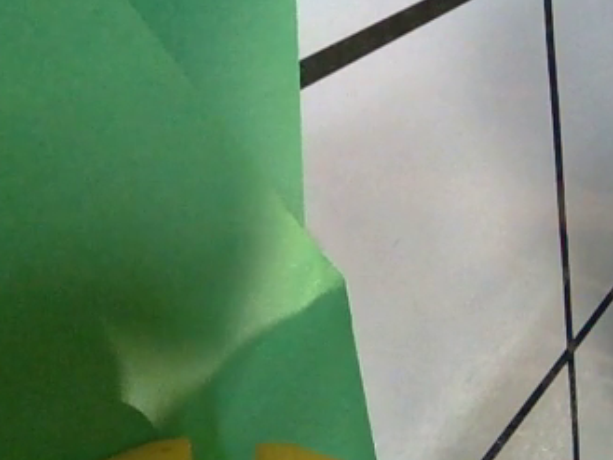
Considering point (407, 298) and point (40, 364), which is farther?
point (407, 298)

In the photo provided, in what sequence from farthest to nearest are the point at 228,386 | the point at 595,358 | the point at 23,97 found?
the point at 595,358 > the point at 228,386 > the point at 23,97

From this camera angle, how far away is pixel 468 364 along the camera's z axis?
0.158 meters

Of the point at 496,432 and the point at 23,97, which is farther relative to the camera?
the point at 496,432

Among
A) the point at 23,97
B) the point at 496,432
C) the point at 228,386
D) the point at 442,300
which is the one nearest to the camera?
the point at 23,97

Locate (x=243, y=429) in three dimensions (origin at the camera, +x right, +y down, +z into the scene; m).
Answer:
(-0.008, 0.026, 0.095)

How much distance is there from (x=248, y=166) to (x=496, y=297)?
0.303 ft

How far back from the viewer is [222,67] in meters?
0.087

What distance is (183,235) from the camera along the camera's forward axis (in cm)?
8.2

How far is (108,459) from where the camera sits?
82mm

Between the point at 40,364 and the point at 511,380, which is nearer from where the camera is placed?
the point at 40,364

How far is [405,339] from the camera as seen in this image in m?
0.137

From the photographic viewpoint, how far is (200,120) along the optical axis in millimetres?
80

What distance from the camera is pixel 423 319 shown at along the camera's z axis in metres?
0.142

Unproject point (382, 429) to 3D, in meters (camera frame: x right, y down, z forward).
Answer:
(0.013, 0.036, 0.136)

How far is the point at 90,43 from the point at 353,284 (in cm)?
6.6

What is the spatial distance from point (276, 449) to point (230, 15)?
0.051m

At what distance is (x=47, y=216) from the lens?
0.223 ft

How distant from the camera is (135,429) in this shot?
0.081 m

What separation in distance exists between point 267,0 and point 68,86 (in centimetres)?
3.3

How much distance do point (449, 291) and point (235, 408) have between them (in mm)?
66

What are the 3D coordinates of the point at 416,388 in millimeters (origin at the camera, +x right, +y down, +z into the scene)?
(20, 30, 143)

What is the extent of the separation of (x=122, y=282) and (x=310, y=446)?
0.044m
